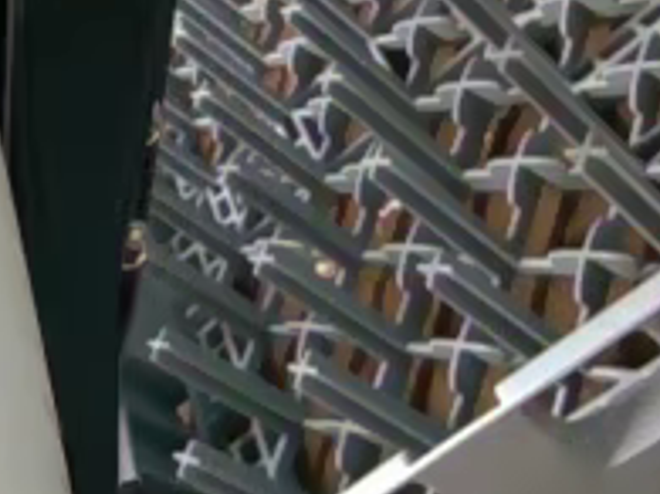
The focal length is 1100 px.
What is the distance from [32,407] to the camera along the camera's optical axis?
0.255 feet

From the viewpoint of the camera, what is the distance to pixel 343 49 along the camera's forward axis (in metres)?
0.48

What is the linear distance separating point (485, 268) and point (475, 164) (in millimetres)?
57

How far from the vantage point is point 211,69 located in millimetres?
524

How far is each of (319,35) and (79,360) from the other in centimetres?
37.6

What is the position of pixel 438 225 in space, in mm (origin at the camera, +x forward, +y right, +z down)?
(437, 38, -9)

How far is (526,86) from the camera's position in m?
0.39

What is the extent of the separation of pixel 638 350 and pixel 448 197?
0.477 ft

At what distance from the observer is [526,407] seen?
30.2 cm

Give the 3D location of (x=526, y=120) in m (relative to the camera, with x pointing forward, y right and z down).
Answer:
(0.469, 0.075, -0.051)

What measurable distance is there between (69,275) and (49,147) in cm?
1.5

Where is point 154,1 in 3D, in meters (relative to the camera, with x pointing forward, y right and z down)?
(0.128, -0.021, -0.029)

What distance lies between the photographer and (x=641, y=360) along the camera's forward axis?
309mm

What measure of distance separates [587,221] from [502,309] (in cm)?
5.4

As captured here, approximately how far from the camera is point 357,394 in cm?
40.3

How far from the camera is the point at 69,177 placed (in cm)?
11.4

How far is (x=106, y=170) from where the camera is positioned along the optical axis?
116 mm
